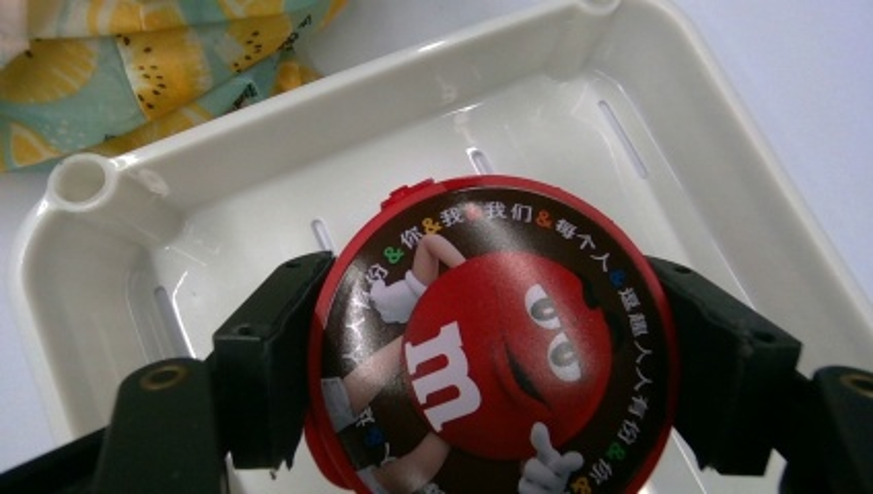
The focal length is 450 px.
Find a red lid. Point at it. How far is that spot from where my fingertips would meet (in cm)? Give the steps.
Where the fingertips would meet: at (471, 272), depth: about 11.2 cm
Red lid: at (493, 367), depth: about 7.0 cm
Ahead = object depth - fingertip depth = 7.0 - 11.2 = -4.2 cm
Right of the fingertips: about 0.0 cm
Down from the fingertips: about 1.2 cm
Distance = sqrt(ahead^2 + right^2 + down^2) = sqrt((-4.2)^2 + 0.0^2 + 1.2^2) = 4.4 cm
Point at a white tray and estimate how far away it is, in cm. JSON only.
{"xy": [573, 97], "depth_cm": 17.7}
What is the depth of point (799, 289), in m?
0.14
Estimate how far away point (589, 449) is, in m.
0.07
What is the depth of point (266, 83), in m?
0.14
